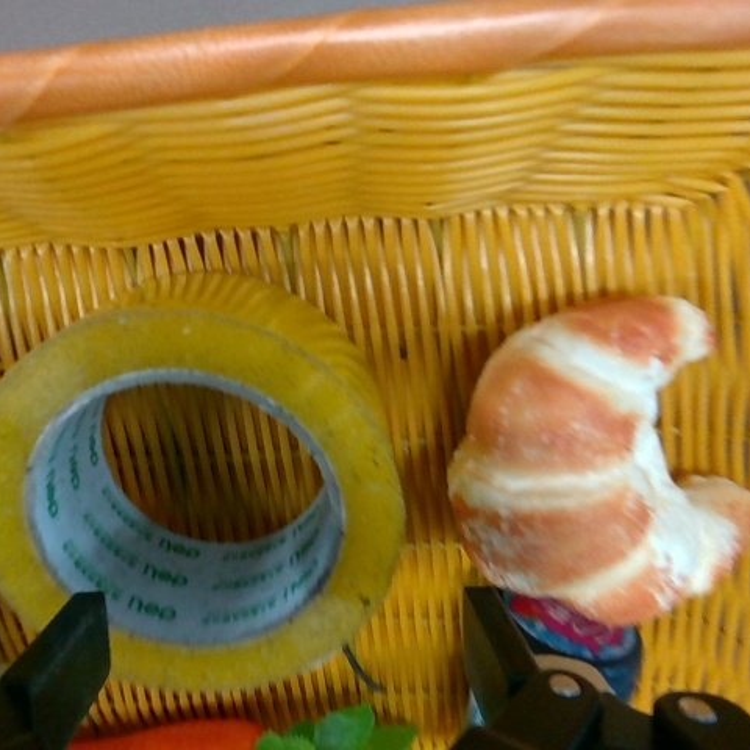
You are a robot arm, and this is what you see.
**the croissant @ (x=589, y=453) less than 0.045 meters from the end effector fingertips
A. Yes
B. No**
B

